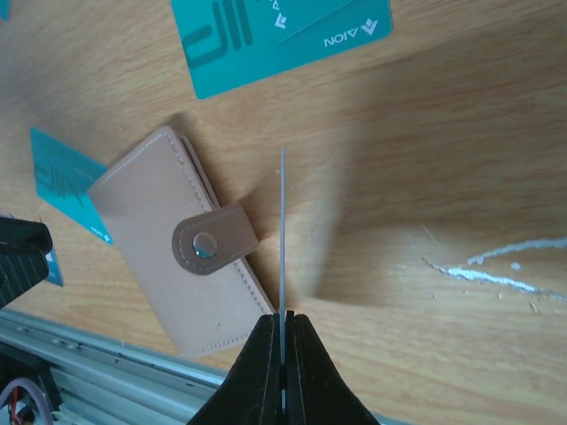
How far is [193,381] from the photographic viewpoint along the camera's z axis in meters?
0.256

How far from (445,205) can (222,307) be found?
0.106m

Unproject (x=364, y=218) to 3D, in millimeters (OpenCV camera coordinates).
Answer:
(31, 3, 131)

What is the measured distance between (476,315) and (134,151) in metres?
0.157

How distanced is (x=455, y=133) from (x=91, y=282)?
0.254 meters

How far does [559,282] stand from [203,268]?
11.4cm

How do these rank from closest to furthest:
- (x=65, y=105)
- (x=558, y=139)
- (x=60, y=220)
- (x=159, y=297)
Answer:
(x=558, y=139)
(x=159, y=297)
(x=65, y=105)
(x=60, y=220)

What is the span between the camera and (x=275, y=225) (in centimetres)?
15.2

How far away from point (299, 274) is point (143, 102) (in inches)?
4.43

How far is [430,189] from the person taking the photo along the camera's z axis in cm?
11.6

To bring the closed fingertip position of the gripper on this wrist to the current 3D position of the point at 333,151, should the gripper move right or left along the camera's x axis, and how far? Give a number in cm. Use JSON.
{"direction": "right", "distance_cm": 1.9}

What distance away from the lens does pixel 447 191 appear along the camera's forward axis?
11.3cm

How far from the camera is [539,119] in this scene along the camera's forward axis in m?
0.095

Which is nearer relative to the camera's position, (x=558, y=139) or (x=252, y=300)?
(x=558, y=139)

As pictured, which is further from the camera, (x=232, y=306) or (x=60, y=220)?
(x=60, y=220)

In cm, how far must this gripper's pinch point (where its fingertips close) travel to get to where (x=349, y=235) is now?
5.4

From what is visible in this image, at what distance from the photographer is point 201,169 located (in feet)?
0.526

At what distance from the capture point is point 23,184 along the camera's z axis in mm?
261

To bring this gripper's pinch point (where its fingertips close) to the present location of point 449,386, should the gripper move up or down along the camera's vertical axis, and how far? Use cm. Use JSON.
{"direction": "down", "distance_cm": 3.5}

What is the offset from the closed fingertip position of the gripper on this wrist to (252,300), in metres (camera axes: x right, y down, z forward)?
(-0.013, 0.006, 0.059)

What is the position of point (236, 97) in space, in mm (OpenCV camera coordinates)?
(-18, -46, 143)

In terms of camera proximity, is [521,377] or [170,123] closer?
[521,377]

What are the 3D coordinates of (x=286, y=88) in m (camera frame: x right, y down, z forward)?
(0.002, -0.045, 0.130)

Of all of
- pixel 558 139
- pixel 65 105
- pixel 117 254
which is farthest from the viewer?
pixel 117 254

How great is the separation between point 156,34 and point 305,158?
8.9 centimetres

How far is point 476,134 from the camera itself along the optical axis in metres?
0.104

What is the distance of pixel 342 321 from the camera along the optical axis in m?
0.150
